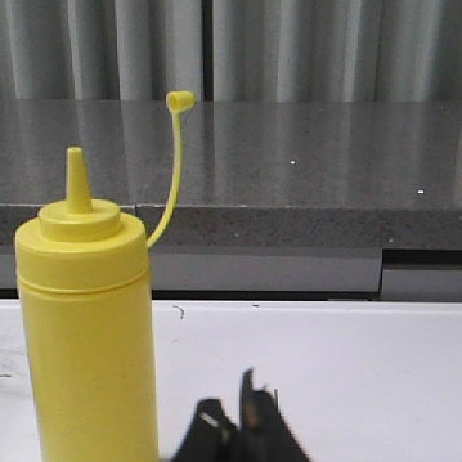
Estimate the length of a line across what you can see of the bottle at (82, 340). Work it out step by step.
Actual size ~ 5.9 cm
Endpoints: (28, 343), (152, 337)
Size in pixels = sqrt((152 - 28)**2 + (343 - 337)**2) = 124 px
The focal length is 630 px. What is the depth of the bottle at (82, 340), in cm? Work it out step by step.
Distance from the camera = focal length * actual size / size in pixels = 630 * 5.9 / 124 = 30.0 cm
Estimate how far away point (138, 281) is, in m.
0.298
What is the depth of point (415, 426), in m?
0.421
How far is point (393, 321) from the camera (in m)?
0.559
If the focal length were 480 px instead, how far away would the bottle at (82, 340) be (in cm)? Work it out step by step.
Distance from the camera = focal length * actual size / size in pixels = 480 * 5.9 / 124 = 22.8 cm
